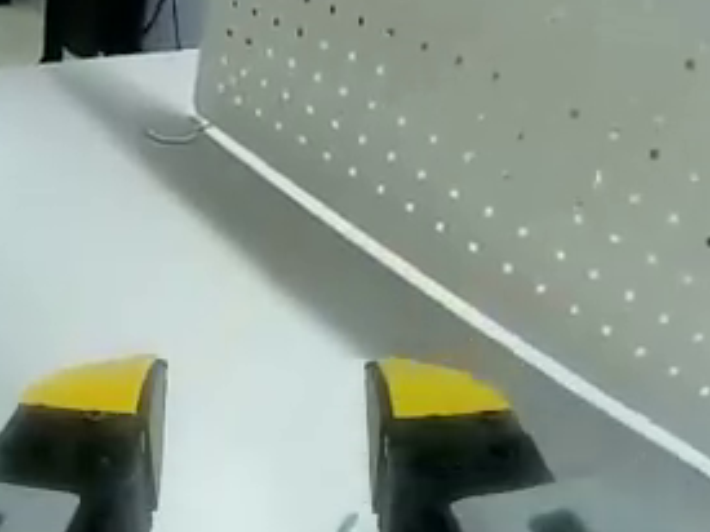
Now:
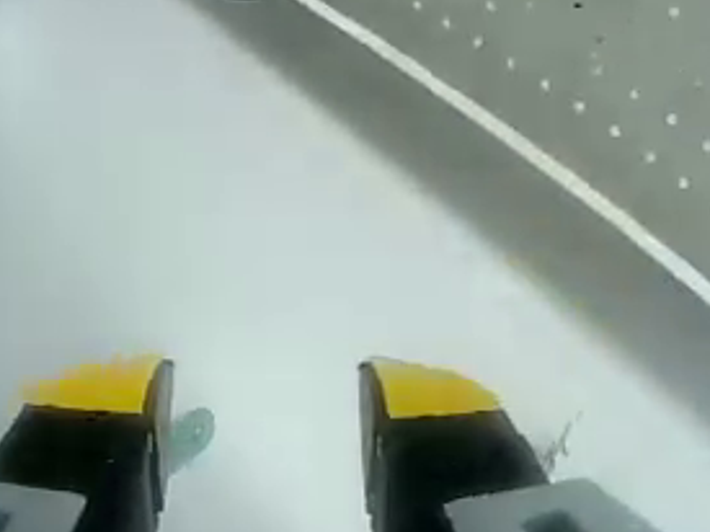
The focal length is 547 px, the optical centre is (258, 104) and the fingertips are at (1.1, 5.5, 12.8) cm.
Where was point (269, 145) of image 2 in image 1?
[187, 286]
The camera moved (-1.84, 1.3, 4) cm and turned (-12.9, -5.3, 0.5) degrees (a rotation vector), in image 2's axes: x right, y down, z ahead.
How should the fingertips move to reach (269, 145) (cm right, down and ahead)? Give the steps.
Same point in image 1: (187, 286)
Lens distortion: too large to triangulate
Depth by eye: about 29.4 cm
Right of the camera = (x - centre x) * depth / focal length = (269 - 258) * 29.4 / 547 = 0.6 cm
Down from the camera = (y - centre y) * depth / focal length = (145 - 104) * 29.4 / 547 = 2.2 cm
Offset = (right, down, depth) - fingertips = (0.6, 2.2, 29.4) - (1.1, 5.5, 12.8) = (-0.5, -3.3, 16.6) cm
Would the fingertips close on that exact spot? no
